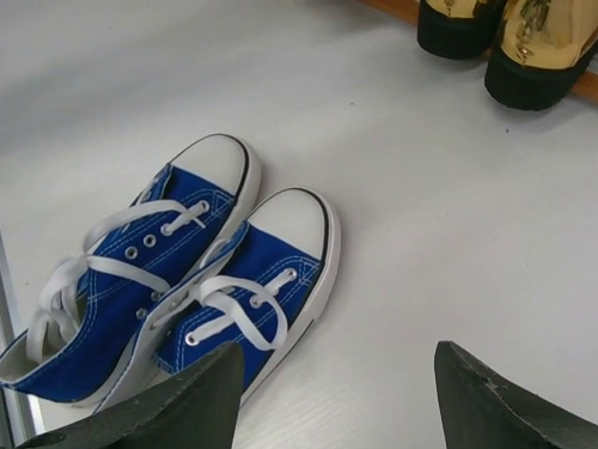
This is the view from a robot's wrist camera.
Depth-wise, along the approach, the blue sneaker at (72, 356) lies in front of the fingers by 0.086 m.
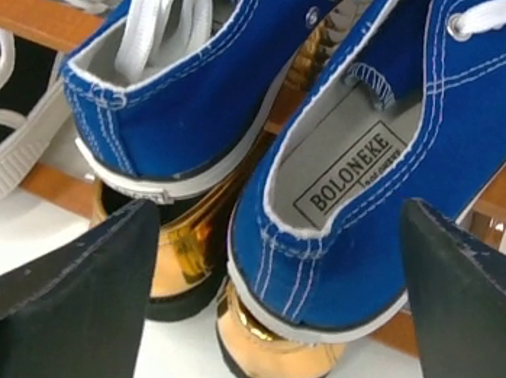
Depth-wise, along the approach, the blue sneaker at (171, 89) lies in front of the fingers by 0.038 m.
